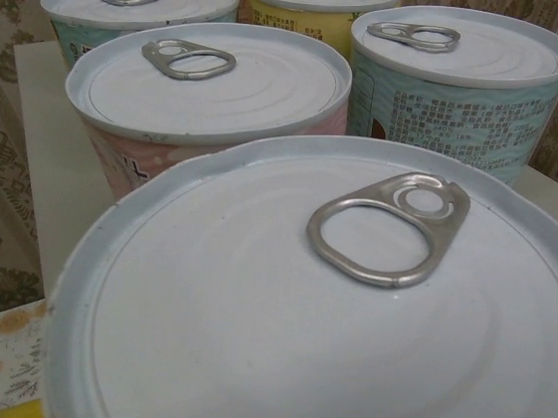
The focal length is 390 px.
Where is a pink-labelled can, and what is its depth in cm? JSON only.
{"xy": [162, 97], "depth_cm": 9.6}
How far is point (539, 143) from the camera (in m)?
0.86
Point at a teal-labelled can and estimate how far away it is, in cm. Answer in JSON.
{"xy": [464, 84], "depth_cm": 10.9}
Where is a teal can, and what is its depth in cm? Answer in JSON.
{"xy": [83, 24], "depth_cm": 13.5}
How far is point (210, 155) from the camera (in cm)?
8.3
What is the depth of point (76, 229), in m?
0.14
